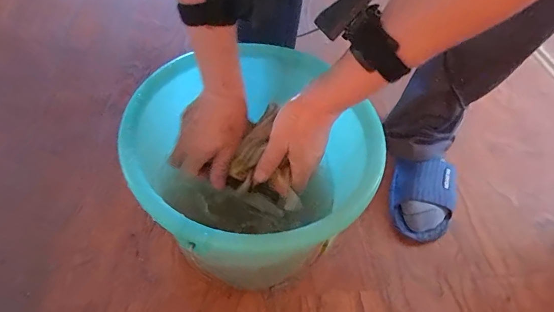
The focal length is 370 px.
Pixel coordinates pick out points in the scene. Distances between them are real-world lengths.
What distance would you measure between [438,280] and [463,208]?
6.22 inches

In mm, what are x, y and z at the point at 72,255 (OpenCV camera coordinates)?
(-304, 145, 553)

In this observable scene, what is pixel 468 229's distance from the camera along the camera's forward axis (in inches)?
26.30

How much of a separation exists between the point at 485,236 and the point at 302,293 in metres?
0.34

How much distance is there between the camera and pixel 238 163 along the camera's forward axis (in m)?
0.46

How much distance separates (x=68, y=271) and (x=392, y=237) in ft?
1.64

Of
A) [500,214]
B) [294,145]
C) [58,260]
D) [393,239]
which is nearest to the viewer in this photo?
[294,145]

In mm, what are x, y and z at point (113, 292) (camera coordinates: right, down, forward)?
(-235, 192, 542)

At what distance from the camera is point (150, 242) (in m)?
0.58

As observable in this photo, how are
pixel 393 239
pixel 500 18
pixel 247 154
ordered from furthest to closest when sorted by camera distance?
pixel 393 239
pixel 247 154
pixel 500 18

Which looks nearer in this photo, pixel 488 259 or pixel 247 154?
pixel 247 154

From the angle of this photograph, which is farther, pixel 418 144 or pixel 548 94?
pixel 548 94

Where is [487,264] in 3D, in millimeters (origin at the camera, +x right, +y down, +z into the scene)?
(332, 169, 632)

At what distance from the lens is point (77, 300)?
526 mm

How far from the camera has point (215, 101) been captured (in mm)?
427

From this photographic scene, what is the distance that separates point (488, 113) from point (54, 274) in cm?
89.1

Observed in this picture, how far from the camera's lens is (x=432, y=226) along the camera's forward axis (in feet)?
2.08

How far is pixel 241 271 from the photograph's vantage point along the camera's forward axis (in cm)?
55.7

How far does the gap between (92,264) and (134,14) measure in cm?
69.4

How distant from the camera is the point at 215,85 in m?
0.42

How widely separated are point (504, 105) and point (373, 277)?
1.791ft

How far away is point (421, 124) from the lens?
639 millimetres

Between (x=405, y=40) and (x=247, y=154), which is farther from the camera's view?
(x=247, y=154)
